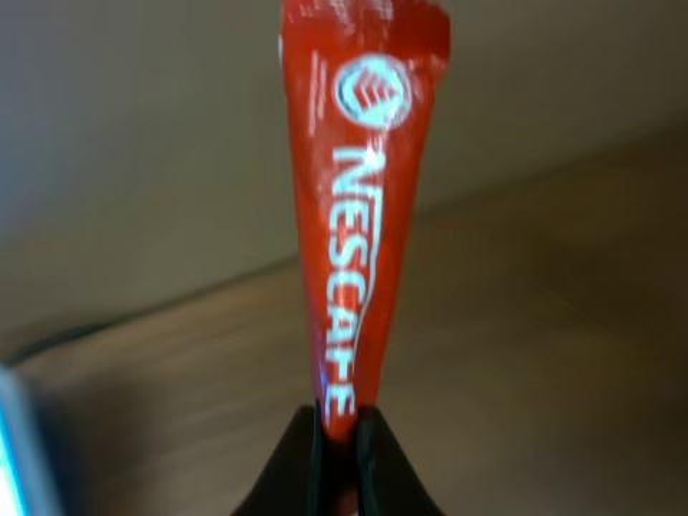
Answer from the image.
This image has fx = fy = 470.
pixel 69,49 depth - 16.6 cm.
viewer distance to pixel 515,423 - 31.0 cm.
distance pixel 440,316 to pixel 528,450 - 10.6 cm.
